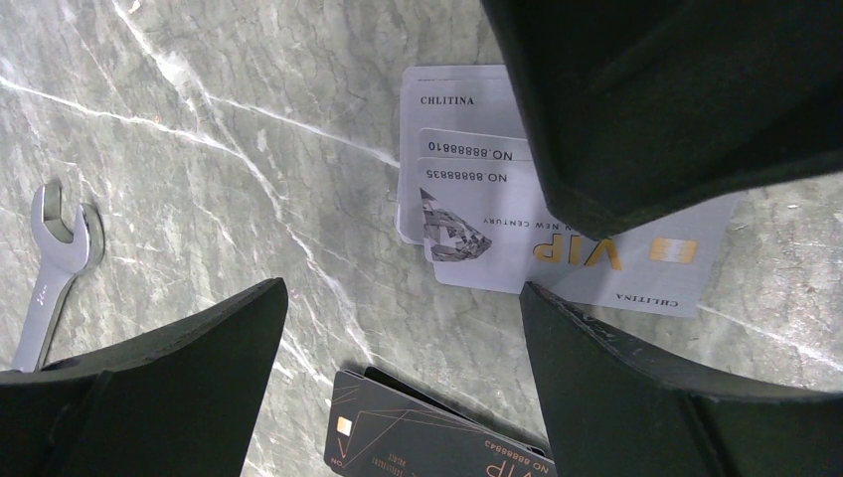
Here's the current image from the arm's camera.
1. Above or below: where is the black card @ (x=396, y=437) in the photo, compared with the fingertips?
Below
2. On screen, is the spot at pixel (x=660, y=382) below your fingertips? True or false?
True
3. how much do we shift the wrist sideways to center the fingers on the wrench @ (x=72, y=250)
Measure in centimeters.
Left 18 centimeters
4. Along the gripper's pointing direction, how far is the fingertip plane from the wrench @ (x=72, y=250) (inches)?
Roughly 2 inches
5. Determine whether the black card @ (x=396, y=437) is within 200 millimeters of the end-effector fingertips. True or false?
True
